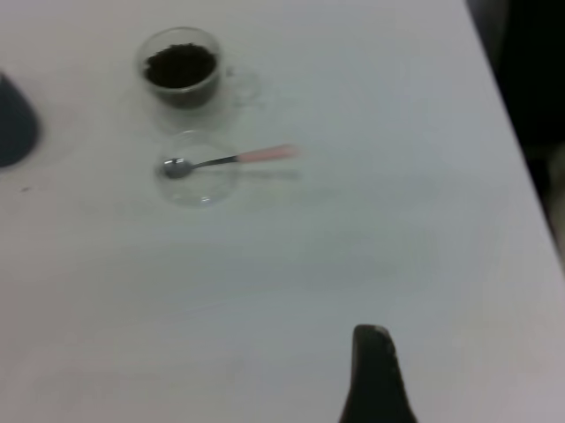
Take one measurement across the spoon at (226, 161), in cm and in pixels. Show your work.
Physical size: about 14.3 cm
Endpoints: (161, 170), (297, 153)
Size in the image = sqrt((297 - 161)^2 + (170 - 153)^2) = 137 px
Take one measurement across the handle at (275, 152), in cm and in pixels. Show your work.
Physical size: about 6.4 cm
Endpoints: (237, 159), (297, 149)
Size in the image = sqrt((297 - 237)^2 + (159 - 149)^2) = 61 px
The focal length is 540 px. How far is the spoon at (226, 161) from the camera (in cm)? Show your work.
Depth = focal length * physical size / size in the image = 540 * 14.3 / 137 = 56.4 cm
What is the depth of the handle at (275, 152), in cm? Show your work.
Depth = focal length * physical size / size in the image = 540 * 6.4 / 61 = 56.7 cm
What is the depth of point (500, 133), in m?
0.567
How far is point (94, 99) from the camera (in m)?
0.612
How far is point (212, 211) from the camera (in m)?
0.537
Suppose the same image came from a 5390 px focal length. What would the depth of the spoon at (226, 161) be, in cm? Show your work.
Depth = focal length * physical size / size in the image = 5390 * 14.3 / 137 = 562.6 cm
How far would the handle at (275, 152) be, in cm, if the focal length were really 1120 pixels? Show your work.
Depth = focal length * physical size / size in the image = 1120 * 6.4 / 61 = 117.5 cm
